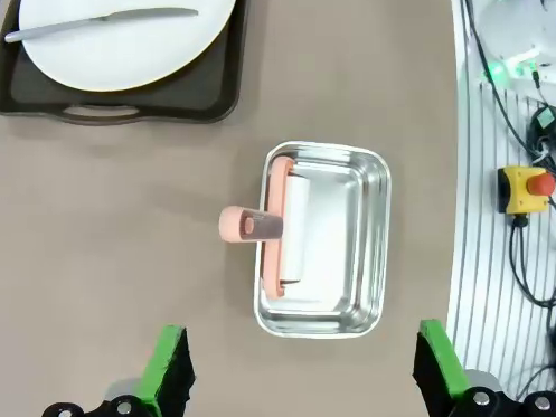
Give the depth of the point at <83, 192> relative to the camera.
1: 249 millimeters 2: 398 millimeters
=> 2
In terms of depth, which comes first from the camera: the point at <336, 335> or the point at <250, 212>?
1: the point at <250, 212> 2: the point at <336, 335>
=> 1
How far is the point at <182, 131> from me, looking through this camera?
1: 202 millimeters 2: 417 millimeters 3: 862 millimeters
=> 2
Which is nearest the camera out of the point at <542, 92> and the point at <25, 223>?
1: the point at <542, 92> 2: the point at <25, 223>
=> 2
